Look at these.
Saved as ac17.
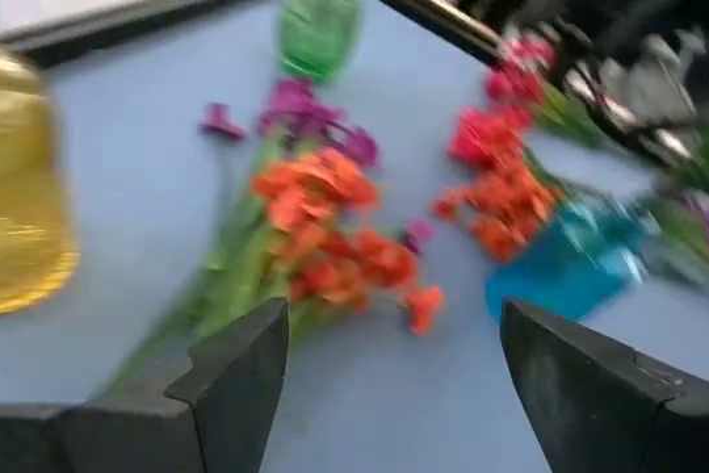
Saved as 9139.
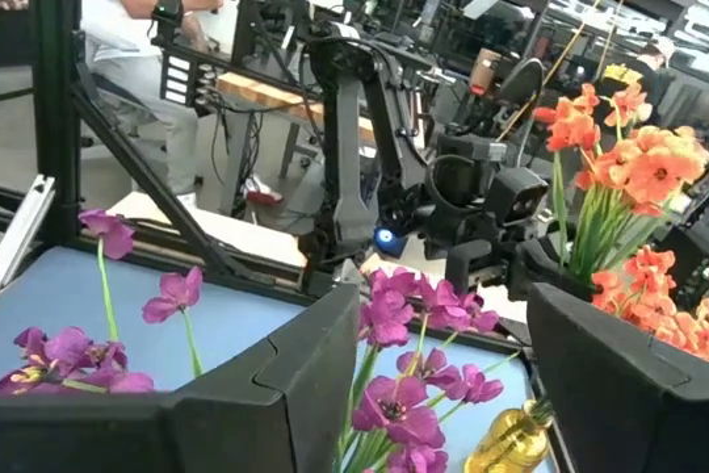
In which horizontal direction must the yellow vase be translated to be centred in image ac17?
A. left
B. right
B. right
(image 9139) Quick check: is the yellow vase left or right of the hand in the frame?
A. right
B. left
A. right
